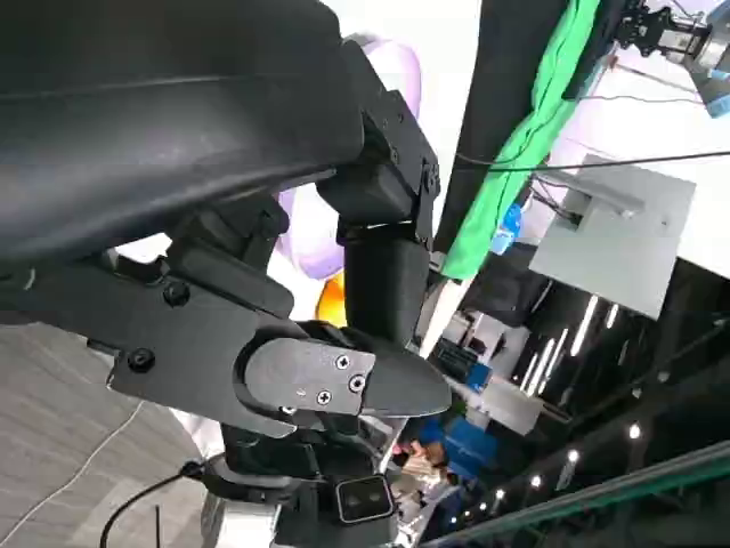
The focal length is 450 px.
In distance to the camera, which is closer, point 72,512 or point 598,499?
point 72,512

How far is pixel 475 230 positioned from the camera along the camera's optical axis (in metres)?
0.841

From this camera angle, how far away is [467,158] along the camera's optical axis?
0.734 metres

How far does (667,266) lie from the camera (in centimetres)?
115.2

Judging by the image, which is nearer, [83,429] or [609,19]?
[609,19]

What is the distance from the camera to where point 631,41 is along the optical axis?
0.904 metres

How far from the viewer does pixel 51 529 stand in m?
1.231

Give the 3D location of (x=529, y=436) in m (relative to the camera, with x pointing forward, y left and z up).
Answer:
(4.756, -1.690, -1.718)

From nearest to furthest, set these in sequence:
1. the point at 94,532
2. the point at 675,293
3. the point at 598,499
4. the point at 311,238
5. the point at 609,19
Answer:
the point at 311,238, the point at 609,19, the point at 94,532, the point at 598,499, the point at 675,293

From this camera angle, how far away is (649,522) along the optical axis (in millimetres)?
2665

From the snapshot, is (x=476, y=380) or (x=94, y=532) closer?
(x=94, y=532)

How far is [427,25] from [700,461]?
2960 mm

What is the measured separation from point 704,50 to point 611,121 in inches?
38.21

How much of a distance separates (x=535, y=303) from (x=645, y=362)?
2.725m

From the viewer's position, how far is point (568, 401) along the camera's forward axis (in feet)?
15.411

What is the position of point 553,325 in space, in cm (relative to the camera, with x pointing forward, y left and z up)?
(188.0, -76.7, -21.1)

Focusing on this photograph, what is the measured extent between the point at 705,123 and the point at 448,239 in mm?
1289

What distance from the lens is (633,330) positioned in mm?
4394

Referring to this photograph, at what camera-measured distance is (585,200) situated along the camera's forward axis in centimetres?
128.8

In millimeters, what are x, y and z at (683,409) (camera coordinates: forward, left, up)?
(2944, -2074, -889)

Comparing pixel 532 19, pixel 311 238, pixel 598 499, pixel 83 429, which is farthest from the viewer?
pixel 598 499

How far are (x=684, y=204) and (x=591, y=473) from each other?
3358mm

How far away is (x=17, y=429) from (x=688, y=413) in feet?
11.644
